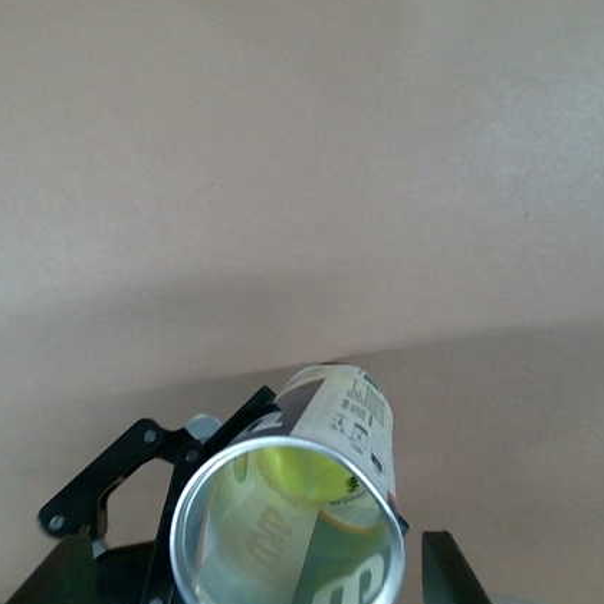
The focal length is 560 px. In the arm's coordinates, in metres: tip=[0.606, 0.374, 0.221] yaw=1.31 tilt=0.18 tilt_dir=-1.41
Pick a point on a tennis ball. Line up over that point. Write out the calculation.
Tennis ball: at (312, 475)
Going straight down, the gripper lands at: (329, 369)
Offset right in the image ≈ 0.005 m (measured in the arm's xy plane; from this camera angle, the point appears left of the landing spot)
Offset up in the image ≈ -0.018 m
Image right, in the arm's axes = (cos(yaw), sin(yaw)) = (cos(1.31), sin(1.31)) = (0.258, 0.966)
Image up, in the arm's axes = (-sin(yaw), cos(yaw)) = (-0.966, 0.258)
Move = offset right * image right + offset up * image up = 0.005 * (0.258, 0.966) + (-0.018) * (-0.966, 0.258) = (0.019, 0.000) m
New position = tip + move = (0.606, 0.374) + (0.019, 0.000) = (0.625, 0.374) m
Distance to move = sqrt(0.019^2 + 0.000^2) = 0.019 m
Lined up already (within 0.02 m)? 0.019 < 0.02, so yes
